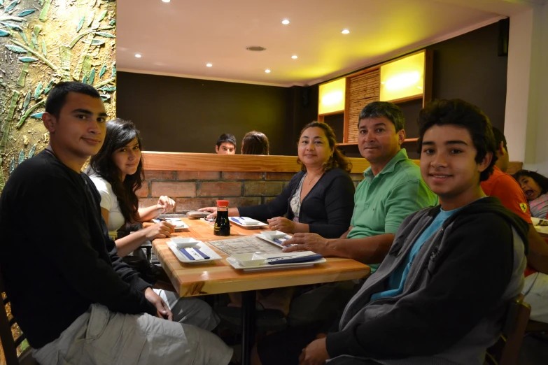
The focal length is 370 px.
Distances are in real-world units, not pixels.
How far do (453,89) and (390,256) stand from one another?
13.3 feet

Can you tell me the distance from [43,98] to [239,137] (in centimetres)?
594

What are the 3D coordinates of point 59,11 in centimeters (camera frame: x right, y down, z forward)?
(-117, -93, 199)

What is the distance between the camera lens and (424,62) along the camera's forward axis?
4.85 m

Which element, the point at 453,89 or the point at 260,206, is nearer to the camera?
the point at 260,206

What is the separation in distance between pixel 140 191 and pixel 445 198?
76.2 inches

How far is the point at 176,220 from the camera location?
210cm

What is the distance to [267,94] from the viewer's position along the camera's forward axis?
804cm

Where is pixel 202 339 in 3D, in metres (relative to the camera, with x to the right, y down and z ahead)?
(-0.24, 0.52, 1.21)

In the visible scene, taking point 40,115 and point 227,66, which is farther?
point 227,66

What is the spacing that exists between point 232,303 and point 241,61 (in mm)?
5148

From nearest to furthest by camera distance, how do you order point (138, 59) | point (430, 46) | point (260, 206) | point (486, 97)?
point (260, 206), point (486, 97), point (430, 46), point (138, 59)

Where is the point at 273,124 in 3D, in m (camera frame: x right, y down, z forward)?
(-0.02, -1.30, 8.17)

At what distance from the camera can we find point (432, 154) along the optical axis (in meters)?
1.15

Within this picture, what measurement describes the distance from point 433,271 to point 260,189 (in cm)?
188

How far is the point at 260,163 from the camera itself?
2717mm

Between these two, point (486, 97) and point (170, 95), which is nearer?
point (486, 97)

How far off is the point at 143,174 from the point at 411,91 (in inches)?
161

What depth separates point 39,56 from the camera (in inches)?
76.7

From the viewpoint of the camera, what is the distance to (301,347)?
1425mm

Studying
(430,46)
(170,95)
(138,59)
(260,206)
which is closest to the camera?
(260,206)

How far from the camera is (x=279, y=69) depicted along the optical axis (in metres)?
6.69

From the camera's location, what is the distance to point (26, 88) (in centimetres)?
192
